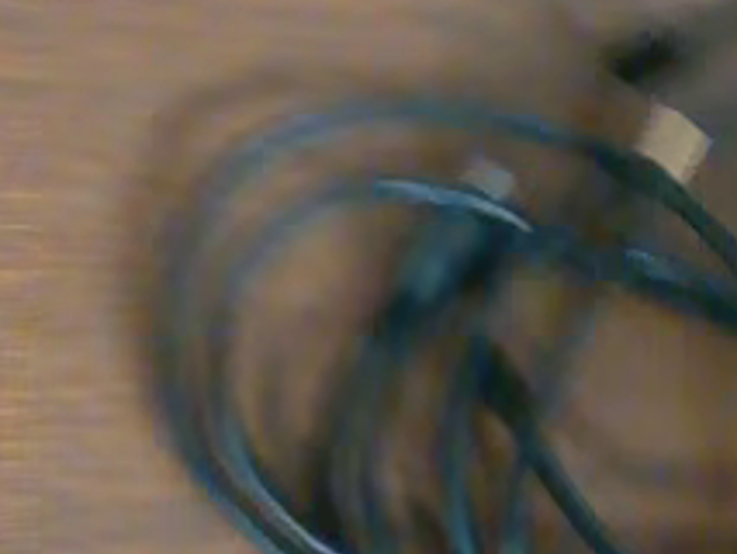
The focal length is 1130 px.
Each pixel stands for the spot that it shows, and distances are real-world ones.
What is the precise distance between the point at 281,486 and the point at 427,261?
0.066 meters

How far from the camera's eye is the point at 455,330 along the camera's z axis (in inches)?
10.84

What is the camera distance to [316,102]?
28.3 cm

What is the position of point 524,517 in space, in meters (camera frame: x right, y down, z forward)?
(0.037, 0.057, 0.267)

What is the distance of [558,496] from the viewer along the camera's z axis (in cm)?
26.8

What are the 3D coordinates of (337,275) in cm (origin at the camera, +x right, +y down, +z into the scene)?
(-0.7, 0.0, 27.2)

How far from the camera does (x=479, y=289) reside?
0.280 m

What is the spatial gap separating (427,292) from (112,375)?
0.078 metres

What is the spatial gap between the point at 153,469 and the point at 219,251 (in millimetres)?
53

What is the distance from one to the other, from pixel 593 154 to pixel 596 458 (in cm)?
8.0

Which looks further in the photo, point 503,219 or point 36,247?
point 503,219

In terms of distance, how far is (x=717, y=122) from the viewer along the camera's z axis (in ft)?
1.024

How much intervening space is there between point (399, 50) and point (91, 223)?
91mm

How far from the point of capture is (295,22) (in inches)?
11.32

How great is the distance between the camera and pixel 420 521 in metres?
0.260

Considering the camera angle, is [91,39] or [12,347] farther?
[91,39]

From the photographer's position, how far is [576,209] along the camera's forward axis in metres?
0.292

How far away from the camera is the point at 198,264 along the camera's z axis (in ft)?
0.867

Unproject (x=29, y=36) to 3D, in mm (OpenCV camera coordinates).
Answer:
(-81, -57, 269)

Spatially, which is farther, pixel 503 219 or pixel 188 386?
pixel 503 219

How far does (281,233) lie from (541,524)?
0.093m
